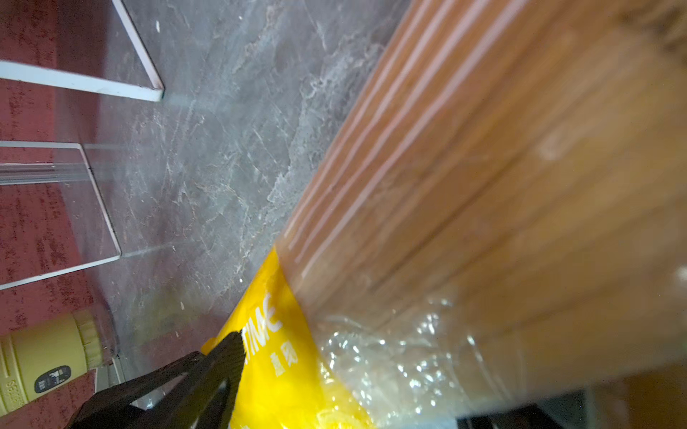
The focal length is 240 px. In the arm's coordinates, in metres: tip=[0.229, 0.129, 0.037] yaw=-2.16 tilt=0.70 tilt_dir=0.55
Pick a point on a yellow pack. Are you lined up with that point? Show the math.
Yellow pack: pixel (292, 394)
Where the gripper would land if lowered straight down: (371, 311)
Offset right in the picture ≈ -0.018 m
Offset up in the picture ≈ -0.027 m
Picture right, in the arm's axes = (cos(yaw), sin(yaw)) = (cos(-2.16), sin(-2.16)) = (-0.556, -0.831)
Picture up, in the arm's axes = (-sin(yaw), cos(yaw)) = (0.831, -0.556)
Move = offset right × picture right + offset up × picture up = -0.018 × (-0.556, -0.831) + (-0.027) × (0.831, -0.556) = (-0.012, 0.030) m
Goal = tip + move = (0.229, 0.129) + (-0.012, 0.030) = (0.217, 0.159) m
Distance to move = √((-0.012)² + 0.030²) = 0.032 m
Lined up (within 0.02 m)? 0.032 ≥ 0.02, so no
